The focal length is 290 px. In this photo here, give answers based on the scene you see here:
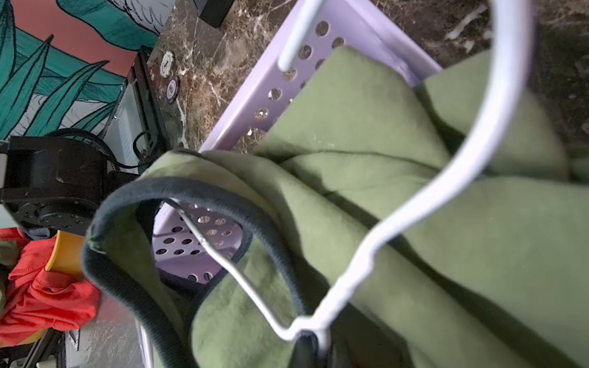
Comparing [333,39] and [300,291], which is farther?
[333,39]

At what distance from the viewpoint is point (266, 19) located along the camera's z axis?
0.31 m

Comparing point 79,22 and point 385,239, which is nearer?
point 385,239

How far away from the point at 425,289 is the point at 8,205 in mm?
361

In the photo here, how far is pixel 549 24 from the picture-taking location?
0.470 feet

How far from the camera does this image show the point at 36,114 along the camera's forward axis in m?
0.58

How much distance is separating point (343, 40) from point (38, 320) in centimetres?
62.7

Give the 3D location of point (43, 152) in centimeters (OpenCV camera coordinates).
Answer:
(-24.5, -2.9, 30.3)

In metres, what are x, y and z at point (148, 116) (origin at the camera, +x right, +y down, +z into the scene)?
(-0.238, -0.103, 0.496)

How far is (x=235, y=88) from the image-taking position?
33.6cm

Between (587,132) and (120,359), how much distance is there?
565 millimetres

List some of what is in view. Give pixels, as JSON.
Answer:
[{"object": "white hanger", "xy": [511, 55]}]

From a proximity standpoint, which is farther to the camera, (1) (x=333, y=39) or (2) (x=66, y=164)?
(2) (x=66, y=164)

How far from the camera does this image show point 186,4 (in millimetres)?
452

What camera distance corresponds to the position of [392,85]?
0.294 ft

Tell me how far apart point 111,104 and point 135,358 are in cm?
45.6

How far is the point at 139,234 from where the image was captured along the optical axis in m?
0.15

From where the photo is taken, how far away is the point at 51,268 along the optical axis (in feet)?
1.55
